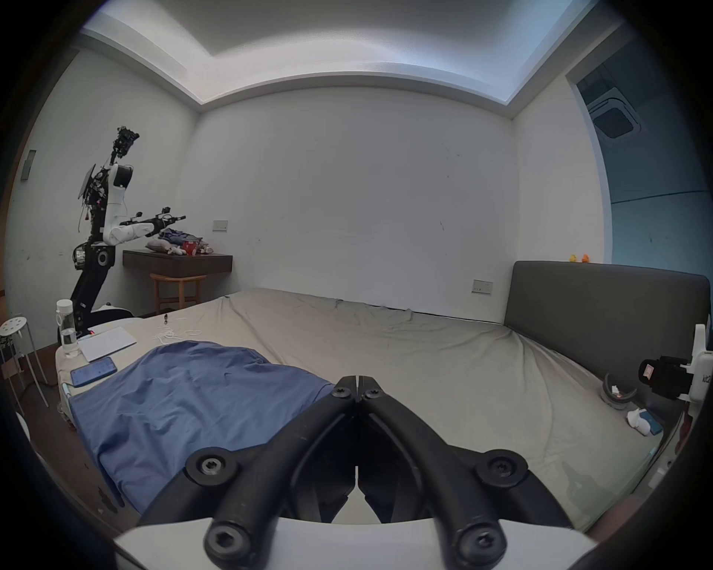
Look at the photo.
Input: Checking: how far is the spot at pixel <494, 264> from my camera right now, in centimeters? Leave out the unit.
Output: 136.9
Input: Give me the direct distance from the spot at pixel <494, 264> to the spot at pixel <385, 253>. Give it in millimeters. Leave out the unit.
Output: 834
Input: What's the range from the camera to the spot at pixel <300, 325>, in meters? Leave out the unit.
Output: 0.902
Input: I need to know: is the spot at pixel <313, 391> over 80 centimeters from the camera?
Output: No
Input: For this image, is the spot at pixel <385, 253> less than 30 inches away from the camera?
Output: No
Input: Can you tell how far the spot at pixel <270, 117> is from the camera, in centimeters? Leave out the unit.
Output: 139.4
